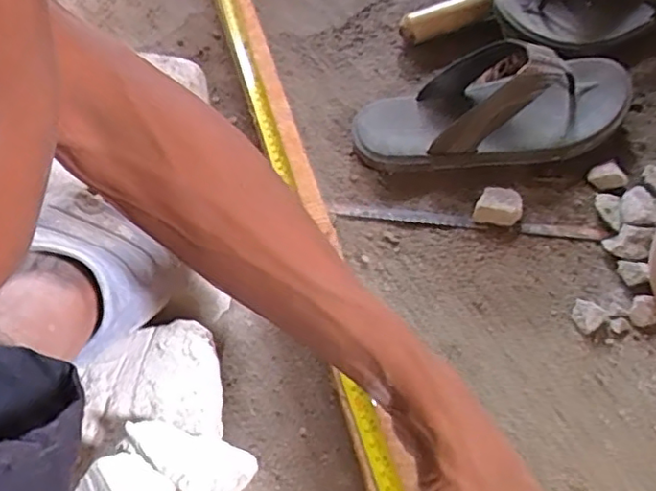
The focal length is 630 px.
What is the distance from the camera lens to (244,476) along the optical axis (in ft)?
1.251

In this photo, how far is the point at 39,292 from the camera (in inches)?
15.92

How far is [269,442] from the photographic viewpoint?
489 millimetres

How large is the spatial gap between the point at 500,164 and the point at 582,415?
0.246 meters

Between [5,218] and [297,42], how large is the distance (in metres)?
0.621

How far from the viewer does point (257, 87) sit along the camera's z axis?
2.030 ft

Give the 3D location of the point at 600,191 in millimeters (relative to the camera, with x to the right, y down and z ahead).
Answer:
(254, -50, 589)

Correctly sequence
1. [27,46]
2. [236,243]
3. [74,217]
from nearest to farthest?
[27,46] < [236,243] < [74,217]

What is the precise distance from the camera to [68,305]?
0.404m

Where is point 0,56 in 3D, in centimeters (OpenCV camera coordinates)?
(-7.7, -4.5, 15.0)

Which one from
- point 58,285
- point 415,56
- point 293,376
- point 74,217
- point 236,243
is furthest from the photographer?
point 415,56

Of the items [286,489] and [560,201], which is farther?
[560,201]

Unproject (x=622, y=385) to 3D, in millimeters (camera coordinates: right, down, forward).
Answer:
(229, 108, 492)

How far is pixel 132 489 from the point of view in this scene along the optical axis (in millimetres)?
349

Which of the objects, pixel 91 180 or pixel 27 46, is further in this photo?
pixel 91 180

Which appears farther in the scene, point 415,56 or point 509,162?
point 415,56

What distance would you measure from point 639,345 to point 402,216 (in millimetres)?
227

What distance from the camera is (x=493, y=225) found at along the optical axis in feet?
1.901

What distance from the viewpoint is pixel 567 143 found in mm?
607

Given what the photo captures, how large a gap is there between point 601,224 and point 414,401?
1.084 ft

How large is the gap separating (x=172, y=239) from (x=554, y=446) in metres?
0.328

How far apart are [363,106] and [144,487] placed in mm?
447

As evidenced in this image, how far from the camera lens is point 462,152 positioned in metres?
0.609
